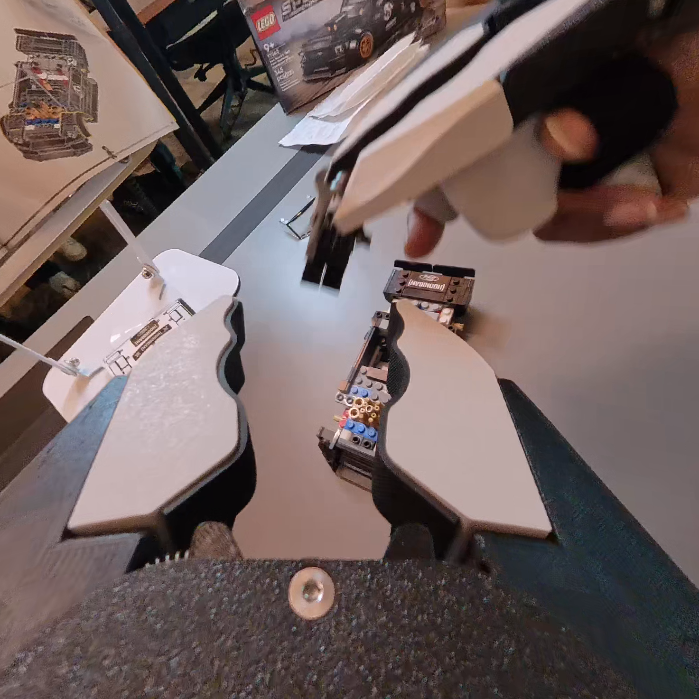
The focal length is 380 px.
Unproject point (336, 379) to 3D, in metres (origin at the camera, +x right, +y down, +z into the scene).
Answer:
(-0.012, 0.024, 0.312)

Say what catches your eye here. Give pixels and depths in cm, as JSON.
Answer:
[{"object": "partly built black Lego car", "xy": [428, 284], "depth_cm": 29.8}, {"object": "Lego box", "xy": [346, 23], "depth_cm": 49.7}, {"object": "white stand", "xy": [189, 284], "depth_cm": 42.7}, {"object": "minifigure", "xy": [329, 254], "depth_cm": 13.4}]

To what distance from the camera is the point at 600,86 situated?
10.6 centimetres

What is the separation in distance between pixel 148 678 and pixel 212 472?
2.9 cm

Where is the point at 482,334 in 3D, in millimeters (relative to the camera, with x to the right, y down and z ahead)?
(98, -12, 295)

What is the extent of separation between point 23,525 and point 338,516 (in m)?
0.22

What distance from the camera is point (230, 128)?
2.13 metres

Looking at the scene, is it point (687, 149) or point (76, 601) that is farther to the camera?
point (687, 149)

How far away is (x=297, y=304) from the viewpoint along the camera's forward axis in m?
0.37

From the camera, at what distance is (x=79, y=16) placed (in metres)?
0.26

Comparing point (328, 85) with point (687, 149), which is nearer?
point (687, 149)

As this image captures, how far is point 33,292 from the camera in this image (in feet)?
6.46

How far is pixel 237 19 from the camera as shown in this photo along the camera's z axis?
1.82 m

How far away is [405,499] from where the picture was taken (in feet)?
0.23

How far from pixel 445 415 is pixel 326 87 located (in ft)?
2.07

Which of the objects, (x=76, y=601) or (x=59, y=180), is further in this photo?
(x=59, y=180)

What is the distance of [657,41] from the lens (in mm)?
103
